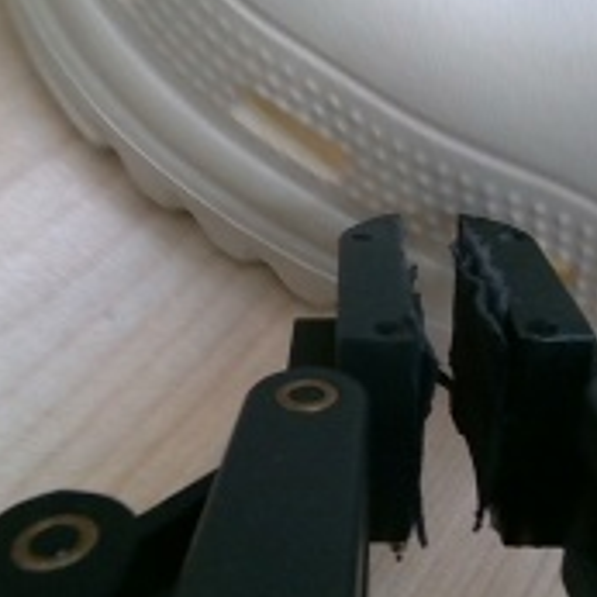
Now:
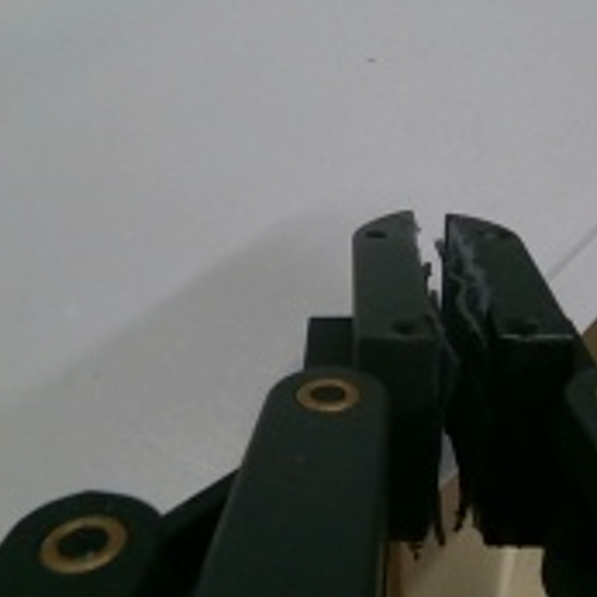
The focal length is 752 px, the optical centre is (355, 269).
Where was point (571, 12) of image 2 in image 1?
out of view
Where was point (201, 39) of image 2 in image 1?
out of view
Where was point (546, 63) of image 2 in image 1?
out of view
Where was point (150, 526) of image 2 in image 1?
on the gripper
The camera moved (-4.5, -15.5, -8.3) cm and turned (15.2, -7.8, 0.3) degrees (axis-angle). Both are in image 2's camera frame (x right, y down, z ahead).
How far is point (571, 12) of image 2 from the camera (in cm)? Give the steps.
Match in image 1: out of view, so can't triangulate
Depth ≈ 15.4 cm
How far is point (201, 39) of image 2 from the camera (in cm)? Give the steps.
Match in image 1: out of view, so can't triangulate
Depth ≈ 13.3 cm
